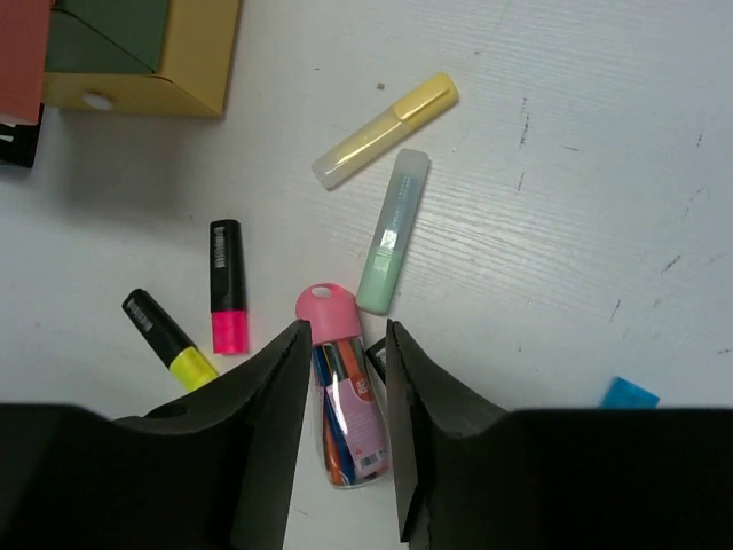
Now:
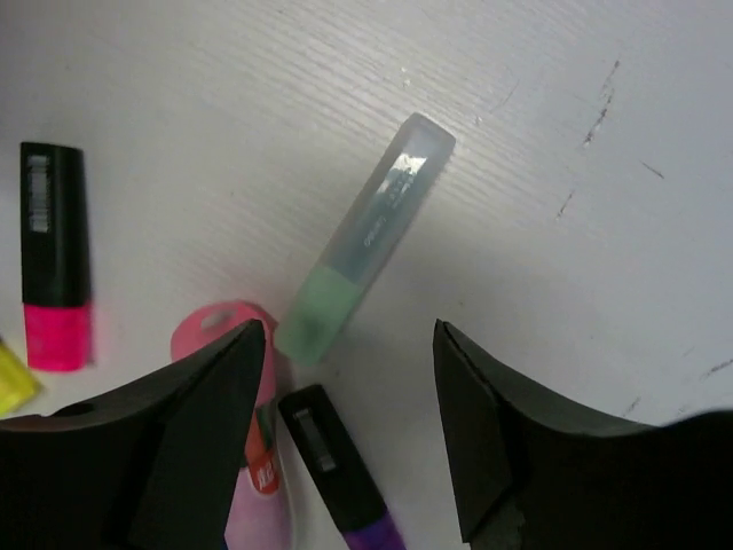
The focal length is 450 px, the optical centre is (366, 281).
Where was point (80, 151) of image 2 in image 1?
[239, 223]
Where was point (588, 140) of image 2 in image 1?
[522, 143]
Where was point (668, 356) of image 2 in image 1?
[629, 264]
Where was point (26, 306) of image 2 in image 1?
[213, 313]
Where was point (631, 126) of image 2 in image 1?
[546, 128]
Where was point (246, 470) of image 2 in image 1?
[348, 380]
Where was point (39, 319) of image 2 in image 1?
[220, 320]
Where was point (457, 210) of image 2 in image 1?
[454, 202]
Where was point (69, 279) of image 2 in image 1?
[235, 292]
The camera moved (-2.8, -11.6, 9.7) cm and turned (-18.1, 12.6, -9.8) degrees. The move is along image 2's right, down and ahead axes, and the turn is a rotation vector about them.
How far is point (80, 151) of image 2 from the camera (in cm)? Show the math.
Same point in image 1: (239, 223)
Lens distortion: small
With the camera's turn undone = (239, 223) rotated by (18.1, -12.6, 9.8) degrees = (129, 17)
Shift in y = 17 - 151 = -134 px
Pixels from centre = 17 - 281 = -264 px
Depth = (focal length * move down - pixels from centre * move ahead) / shift = (450 * (-11.6) - (-264) * 9.7) / (-134) = (-5220 - (-2560.8)) / (-134) = -2659.2 / (-134) = 19.8 cm
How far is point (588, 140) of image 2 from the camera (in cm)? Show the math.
Same point in image 1: (522, 143)
Lens distortion: small
With the camera's turn undone = (522, 143) rotated by (18.1, -12.6, 9.8) degrees = (468, 4)
Shift in y = 4 - 140 = -136 px
Pixels from centre = 4 - 281 = -277 px
Depth = (focal length * move down - pixels from centre * move ahead) / shift = (450 * (-11.6) - (-277) * 9.7) / (-136) = (-5220 - (-2686.9)) / (-136) = -2533.1 / (-136) = 18.6 cm
